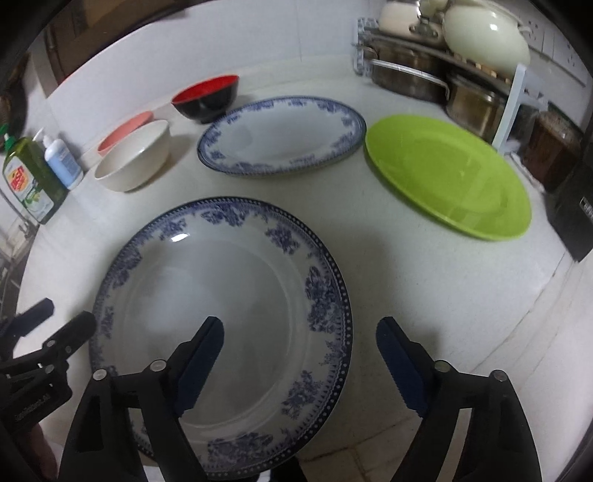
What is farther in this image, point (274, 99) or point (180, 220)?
point (274, 99)

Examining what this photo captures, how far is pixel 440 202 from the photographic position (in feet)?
0.567

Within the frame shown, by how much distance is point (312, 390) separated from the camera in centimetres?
10.0

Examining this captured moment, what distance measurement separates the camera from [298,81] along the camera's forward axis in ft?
1.358

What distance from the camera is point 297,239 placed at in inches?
5.83

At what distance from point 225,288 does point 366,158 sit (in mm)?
190

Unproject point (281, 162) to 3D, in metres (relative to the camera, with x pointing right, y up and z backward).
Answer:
(-0.019, 0.095, -0.225)

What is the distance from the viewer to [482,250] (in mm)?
150

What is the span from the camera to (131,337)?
13.3 centimetres

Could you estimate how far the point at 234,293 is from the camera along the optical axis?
147mm

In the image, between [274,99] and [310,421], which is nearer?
[310,421]

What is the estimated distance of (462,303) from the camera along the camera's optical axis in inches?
5.08

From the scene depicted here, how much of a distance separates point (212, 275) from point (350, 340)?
10.3 cm

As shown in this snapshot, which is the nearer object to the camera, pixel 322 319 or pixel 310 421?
pixel 310 421

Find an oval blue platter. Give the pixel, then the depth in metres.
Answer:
(281, 136), 0.262 metres

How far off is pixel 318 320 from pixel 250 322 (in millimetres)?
45

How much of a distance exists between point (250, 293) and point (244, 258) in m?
0.027

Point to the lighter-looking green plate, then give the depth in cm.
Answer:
(449, 178), 20.0 cm

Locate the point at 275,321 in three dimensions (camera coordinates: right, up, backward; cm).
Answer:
(-1.5, -4.2, -13.7)
